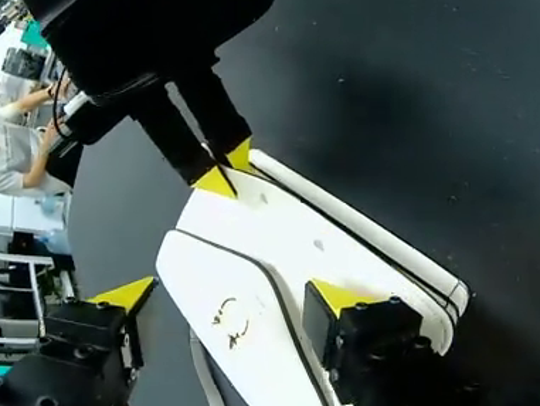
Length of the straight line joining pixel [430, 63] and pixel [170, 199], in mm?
281 millimeters
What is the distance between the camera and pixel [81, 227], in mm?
555 millimeters
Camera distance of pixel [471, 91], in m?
0.137 meters
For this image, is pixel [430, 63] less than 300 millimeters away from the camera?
yes
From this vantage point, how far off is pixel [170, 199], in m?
0.319 meters
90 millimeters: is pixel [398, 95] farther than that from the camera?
yes
